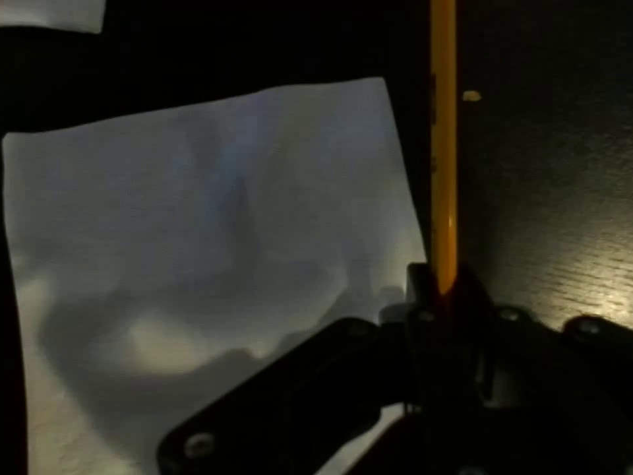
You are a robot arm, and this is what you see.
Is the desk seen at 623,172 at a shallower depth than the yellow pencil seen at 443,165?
No.

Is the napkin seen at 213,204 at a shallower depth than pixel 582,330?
No.

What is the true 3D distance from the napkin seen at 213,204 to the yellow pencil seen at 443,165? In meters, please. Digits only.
0.102

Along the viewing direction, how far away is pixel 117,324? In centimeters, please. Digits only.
19.8

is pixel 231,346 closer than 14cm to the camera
No.

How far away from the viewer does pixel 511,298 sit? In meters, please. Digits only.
0.188

